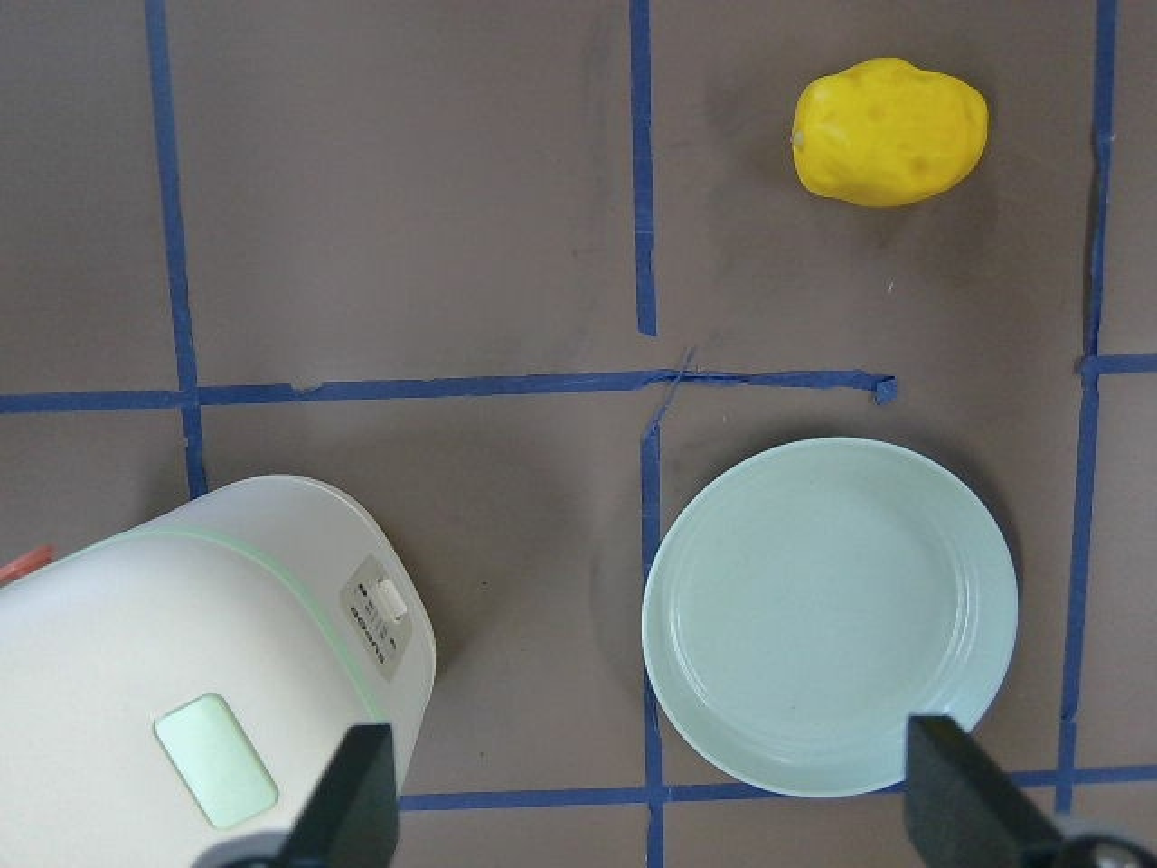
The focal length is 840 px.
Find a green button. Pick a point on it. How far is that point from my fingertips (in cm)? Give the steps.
Where the fingertips would meet: at (644, 736), depth ≈ 16.0 cm
Green button: at (214, 758), depth ≈ 28.3 cm
Forward = object depth - fingertip depth = 28.3 - 16.0 = 12.3 cm
Right of the fingertips ≈ -13.6 cm
Down from the fingertips ≈ 5.2 cm
Straight-line distance = √(forward² + right² + down²) = √(12.3² + (-13.6)² + 5.2²) = 19.1 cm
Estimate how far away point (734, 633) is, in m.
0.469
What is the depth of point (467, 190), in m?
0.439
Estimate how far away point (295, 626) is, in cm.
30.0
